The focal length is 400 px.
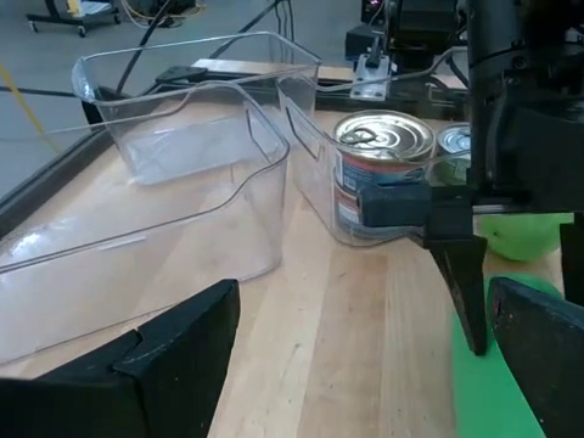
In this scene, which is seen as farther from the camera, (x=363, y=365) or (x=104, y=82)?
(x=104, y=82)

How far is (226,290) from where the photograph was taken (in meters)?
0.098

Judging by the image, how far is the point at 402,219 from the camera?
0.677ft

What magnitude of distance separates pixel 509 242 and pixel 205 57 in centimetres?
57.0

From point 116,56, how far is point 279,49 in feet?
0.668

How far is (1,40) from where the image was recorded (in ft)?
11.905

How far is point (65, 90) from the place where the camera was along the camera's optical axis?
277.3cm

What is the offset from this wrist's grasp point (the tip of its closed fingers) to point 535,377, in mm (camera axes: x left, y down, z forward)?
(-33, 15, -27)

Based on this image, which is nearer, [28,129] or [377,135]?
[377,135]

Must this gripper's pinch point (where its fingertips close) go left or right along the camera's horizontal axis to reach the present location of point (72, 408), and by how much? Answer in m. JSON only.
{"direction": "left", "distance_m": 0.046}

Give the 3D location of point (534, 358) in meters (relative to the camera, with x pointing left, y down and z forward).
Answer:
(-0.053, 0.031, 0.081)

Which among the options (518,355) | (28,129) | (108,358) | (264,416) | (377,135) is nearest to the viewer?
(108,358)

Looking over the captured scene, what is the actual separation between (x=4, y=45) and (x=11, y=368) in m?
4.197

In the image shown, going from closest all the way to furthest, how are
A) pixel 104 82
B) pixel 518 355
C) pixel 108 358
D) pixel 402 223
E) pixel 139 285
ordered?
pixel 108 358 → pixel 518 355 → pixel 402 223 → pixel 139 285 → pixel 104 82

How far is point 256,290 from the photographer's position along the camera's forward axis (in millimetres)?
318

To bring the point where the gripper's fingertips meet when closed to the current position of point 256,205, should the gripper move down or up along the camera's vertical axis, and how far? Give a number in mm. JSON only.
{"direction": "up", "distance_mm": 30}

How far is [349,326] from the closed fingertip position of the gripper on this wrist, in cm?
18.8

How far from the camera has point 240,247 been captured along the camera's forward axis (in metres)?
0.313

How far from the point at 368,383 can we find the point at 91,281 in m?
0.193

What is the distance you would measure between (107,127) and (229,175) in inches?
4.96

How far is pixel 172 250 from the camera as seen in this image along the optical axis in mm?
286

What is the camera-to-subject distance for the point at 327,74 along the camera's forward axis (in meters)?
0.660

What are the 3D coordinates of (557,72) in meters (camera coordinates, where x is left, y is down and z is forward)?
(-0.120, -0.067, 0.167)

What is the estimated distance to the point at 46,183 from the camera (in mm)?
429

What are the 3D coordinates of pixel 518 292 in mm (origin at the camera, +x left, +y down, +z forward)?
(-53, 17, 88)

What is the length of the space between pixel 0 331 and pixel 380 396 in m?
0.247

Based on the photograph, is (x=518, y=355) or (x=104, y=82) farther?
(x=104, y=82)
